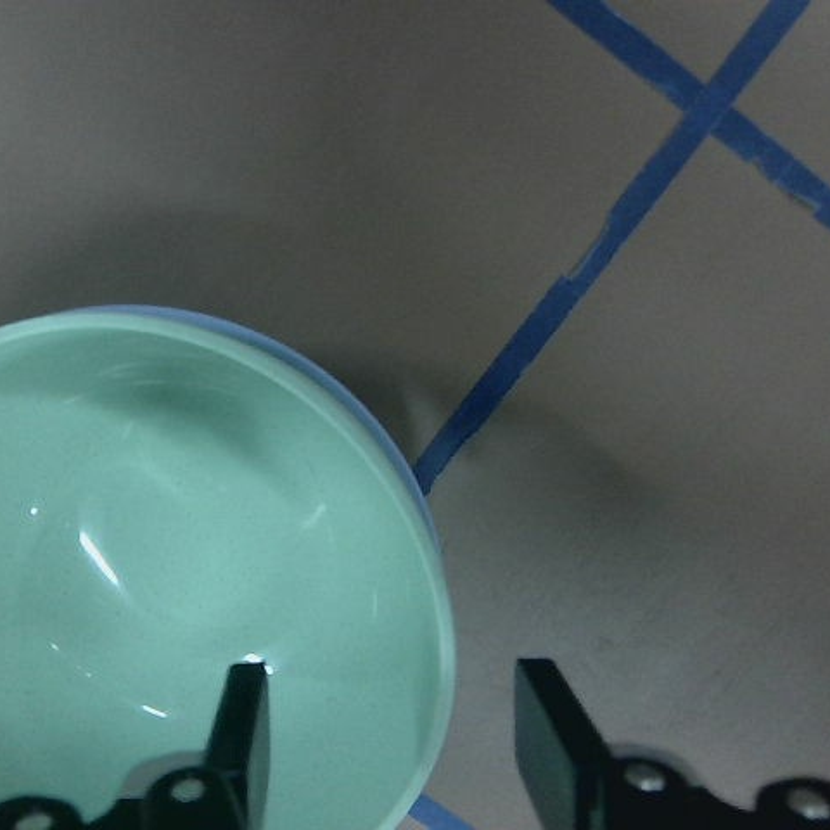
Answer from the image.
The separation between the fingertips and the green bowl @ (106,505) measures 12.8 centimetres.
